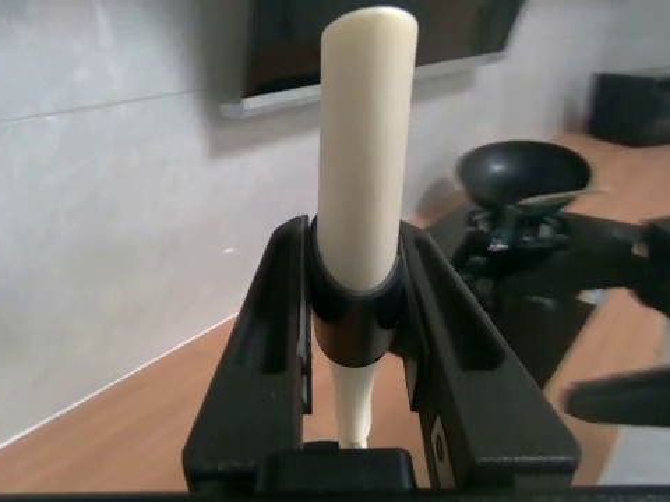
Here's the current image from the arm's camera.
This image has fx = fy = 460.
Prompt: Is the surface at <162, 82> farther from the camera than the surface at <32, 84>, or is it the other way around?
Response: surface at <162, 82>

Prompt: Based on this photo, what's the distance between the surface at <457, 142> and the surface at <616, 99>? Answer in cm. Just the number.
Response: 69.4

Prompt: Say the depth of the surface at <179, 46>. Answer in cm. Just the number.
Response: 58.9

Prompt: Tell me how far it is between the surface at <155, 287> and the surface at <162, 82>. Answer in cm. Just the number.
Response: 30.1

Prompt: What depth does the camera see the surface at <616, 99> at? Answer in cm. Just the number.
Response: 143.2

Prompt: Can you tell me whether the surface at <71, 317> or the surface at <457, 142> is closer to the camera?
Response: surface at <71, 317>

Prompt: The surface at <155, 287> is how far from the camera? Answer in cm. Just the number.
Response: 67.9

